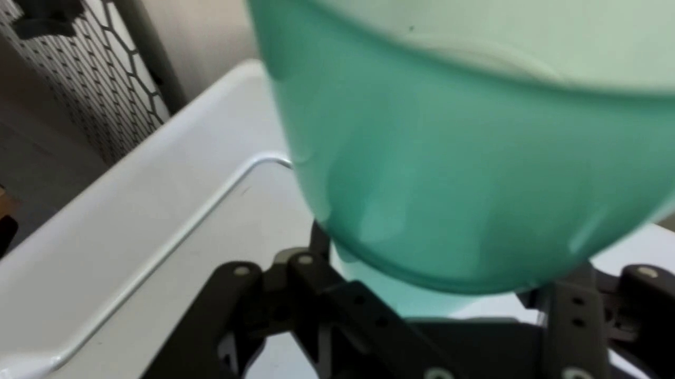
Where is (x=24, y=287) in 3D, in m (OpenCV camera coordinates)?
(-0.186, 0.057, 0.228)

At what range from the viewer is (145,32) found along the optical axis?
50.6cm

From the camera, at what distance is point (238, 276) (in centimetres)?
10.9

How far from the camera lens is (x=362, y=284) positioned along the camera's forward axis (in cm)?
9.9

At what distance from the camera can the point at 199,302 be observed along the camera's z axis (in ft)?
0.323

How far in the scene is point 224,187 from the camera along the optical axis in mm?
272

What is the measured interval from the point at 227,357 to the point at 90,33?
0.566m

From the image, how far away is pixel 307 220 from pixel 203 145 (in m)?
0.106

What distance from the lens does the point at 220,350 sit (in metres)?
0.084

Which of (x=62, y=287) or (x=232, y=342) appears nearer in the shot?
(x=232, y=342)

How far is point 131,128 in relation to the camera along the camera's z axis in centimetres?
66.3

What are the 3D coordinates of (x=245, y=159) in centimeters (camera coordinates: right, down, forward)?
(-7.0, -2.3, 28.7)

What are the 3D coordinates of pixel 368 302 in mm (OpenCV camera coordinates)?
(7, 27, 93)

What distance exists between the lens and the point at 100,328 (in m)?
0.216

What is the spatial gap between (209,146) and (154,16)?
314 millimetres

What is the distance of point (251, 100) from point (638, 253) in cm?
29.3

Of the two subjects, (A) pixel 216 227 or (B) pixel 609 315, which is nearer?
(B) pixel 609 315

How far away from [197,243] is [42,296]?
0.089 meters

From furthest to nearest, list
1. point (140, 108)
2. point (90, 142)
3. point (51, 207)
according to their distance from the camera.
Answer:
point (51, 207) > point (90, 142) > point (140, 108)

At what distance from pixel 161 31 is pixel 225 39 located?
0.388ft

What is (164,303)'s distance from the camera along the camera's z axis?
0.731 feet

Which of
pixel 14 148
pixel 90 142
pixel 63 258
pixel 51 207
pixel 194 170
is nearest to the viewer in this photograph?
pixel 63 258

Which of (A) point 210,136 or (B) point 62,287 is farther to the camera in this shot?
(A) point 210,136
